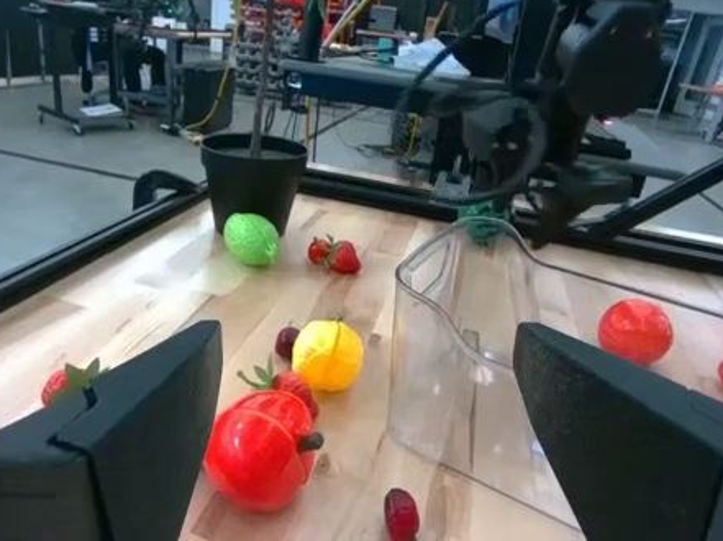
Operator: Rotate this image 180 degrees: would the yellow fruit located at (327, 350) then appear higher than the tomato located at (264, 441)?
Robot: no
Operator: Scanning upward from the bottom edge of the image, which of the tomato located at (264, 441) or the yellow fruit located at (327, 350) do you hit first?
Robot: the tomato
